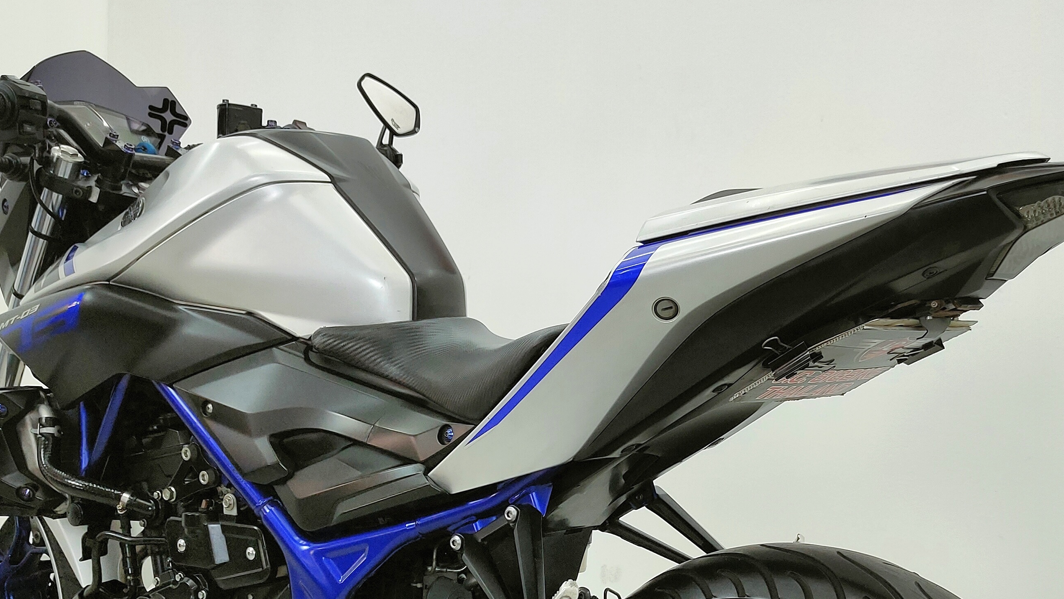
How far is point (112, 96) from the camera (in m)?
2.290
